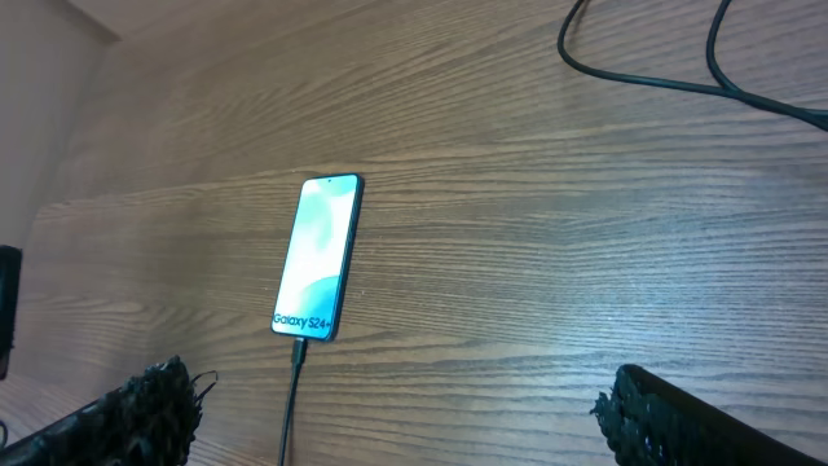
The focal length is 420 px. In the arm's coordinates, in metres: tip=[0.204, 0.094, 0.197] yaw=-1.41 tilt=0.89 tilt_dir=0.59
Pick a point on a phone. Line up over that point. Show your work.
Phone: pixel (317, 260)
Going straight down, the gripper lands at: (560, 388)
Gap right in the image ~ -0.206 m
Gap up in the image ~ 0.110 m
Image right, in the arm's axes = (cos(yaw), sin(yaw)) = (cos(-1.41), sin(-1.41)) = (0.160, -0.987)
Image up, in the arm's axes = (-sin(yaw), cos(yaw)) = (0.987, 0.160)
Move = gap right * image right + gap up * image up = -0.206 * (0.160, -0.987) + 0.110 * (0.987, 0.160) = (0.076, 0.221) m
New position = tip + move = (0.204, 0.094) + (0.076, 0.221) = (0.280, 0.315) m
Length of the move = sqrt(0.076**2 + 0.221**2) = 0.234 m
Lined up before moving (within 0.02 m)? 0.234 >= 0.02, so no
